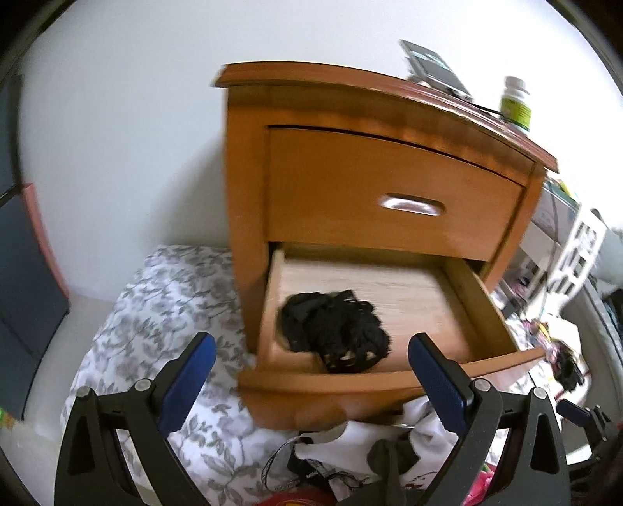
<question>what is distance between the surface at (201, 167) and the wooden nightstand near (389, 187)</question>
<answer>About 570 mm.</answer>
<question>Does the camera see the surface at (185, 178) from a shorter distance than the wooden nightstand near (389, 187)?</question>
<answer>Nope.</answer>
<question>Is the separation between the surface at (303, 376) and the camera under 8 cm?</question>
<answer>Nope.</answer>
